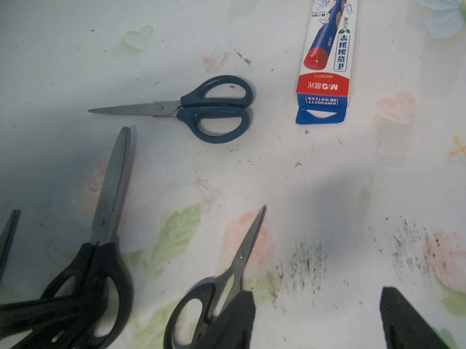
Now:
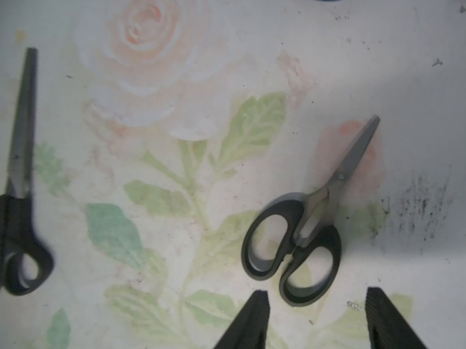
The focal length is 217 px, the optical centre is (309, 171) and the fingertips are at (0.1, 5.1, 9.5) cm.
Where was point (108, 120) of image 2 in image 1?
[65, 250]
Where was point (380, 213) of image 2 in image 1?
[276, 278]
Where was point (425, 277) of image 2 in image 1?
[321, 327]
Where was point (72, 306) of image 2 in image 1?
out of view
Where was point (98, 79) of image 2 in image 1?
[62, 221]
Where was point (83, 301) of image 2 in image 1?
out of view
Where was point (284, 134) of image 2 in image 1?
[200, 232]
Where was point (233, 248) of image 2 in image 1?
[160, 339]
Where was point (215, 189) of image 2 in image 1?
[146, 289]
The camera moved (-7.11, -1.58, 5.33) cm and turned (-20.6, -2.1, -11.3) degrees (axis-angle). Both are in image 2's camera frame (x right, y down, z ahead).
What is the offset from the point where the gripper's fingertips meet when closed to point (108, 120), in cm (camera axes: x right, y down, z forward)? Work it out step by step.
Same point in image 1: (65, 250)
Lens distortion: small
With the camera's turn undone = (65, 250) rotated by (20.6, 2.1, 11.3) degrees = (85, 123)
Parallax in x = 85 - 108 = -23 px
Pixels from centre = 85 - 309 = -224 px
Depth = (focal length * move right - pixels from centre * move ahead) / parallax = (217 * (-7.11) - (-224) * 5.33) / (-23) = (-1542.87 - (-1193.92)) / (-23) = -348.95 / (-23) = 15.2 cm
Right of the camera ≈ -14.2 cm
Down from the camera ≈ -3.4 cm
Offset = (right, down, depth) - fingertips = (-14.2, -3.4, 15.2) - (0.1, 5.1, 9.5) = (-14.3, -8.5, 5.7) cm
Between the fingers? no
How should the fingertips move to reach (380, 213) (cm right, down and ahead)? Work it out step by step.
Same point in image 1: (276, 278)
Lens distortion: small
With the camera's turn undone = (276, 278) rotated by (20.6, 2.1, 11.3) degrees = (276, 186)
Parallax in x = 276 - 380 = -104 px
Pixels from centre = 276 - 309 = -33 px
Depth = (focal length * move right - pixels from centre * move ahead) / parallax = (217 * (-7.11) - (-33) * 5.33) / (-104) = (-1542.87 - (-175.89)) / (-104) = -1366.98 / (-104) = 13.1 cm
Right of the camera ≈ 4.3 cm
Down from the camera ≈ 2.3 cm
Offset = (right, down, depth) - fingertips = (4.3, 2.3, 13.1) - (0.1, 5.1, 9.5) = (4.2, -2.8, 3.6) cm
Between the fingers? no
